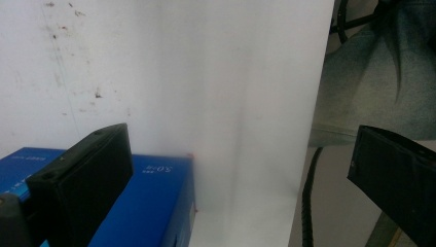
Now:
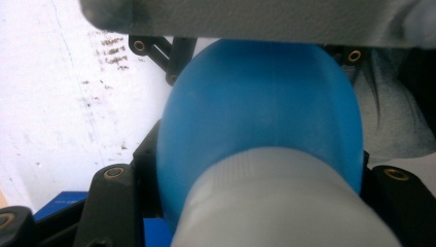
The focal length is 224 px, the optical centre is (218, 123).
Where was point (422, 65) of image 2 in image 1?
out of view
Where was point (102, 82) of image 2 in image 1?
[71, 6]
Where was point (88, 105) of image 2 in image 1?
[54, 37]
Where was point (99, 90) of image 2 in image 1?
[67, 16]
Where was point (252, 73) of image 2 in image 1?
out of view
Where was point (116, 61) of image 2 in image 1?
out of view
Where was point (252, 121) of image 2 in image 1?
out of view
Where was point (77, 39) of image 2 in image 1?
out of view
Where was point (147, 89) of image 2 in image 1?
[129, 19]
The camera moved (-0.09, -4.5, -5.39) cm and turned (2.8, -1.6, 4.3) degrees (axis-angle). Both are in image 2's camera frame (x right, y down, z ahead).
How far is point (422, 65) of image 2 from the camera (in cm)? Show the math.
Match in image 1: out of view, so can't triangulate
Depth by eye ≈ 33.7 cm
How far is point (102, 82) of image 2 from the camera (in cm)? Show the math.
Match in image 1: (71, 6)
Lens distortion: small
With the camera's turn undone = (71, 6) rotated by (-2.8, 1.6, -4.3) degrees = (75, 32)
Parallax in y = 32 - 82 = -50 px
Pixels from centre = 32 - 123 = -91 px
Depth = (focal length × move down - pixels from centre × move ahead) / parallax = (224 × (-4.5) - (-91) × (-5.39)) / (-50) = (-1008 - 490.49) / (-50) = -1498.49 / (-50) = 30.0 cm
